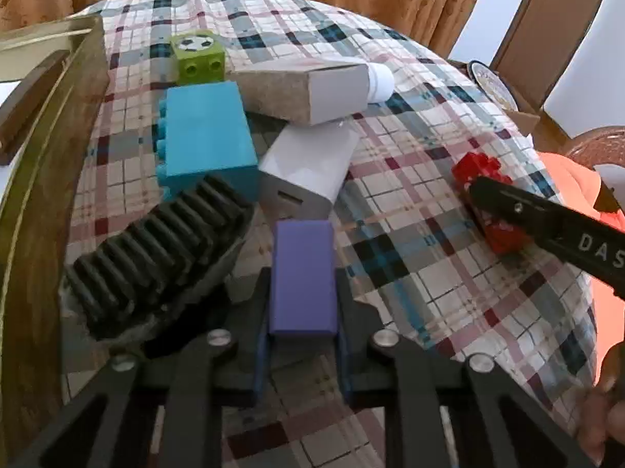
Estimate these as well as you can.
Q: If the gripper were lined up over the blue brick located at [204, 134] but meant to reach the smooth purple block located at [301, 299], which way should it shift in the image, right or left?
A: right
Q: Compared with the smooth purple block located at [301, 299], does the blue brick located at [204, 134] have more room between it and the photo's top edge?
A: no
Q: Suppose someone rolled the blue brick located at [204, 134] directly at the smooth purple block located at [301, 299]. Would it head toward the left or right of the photo?
A: right
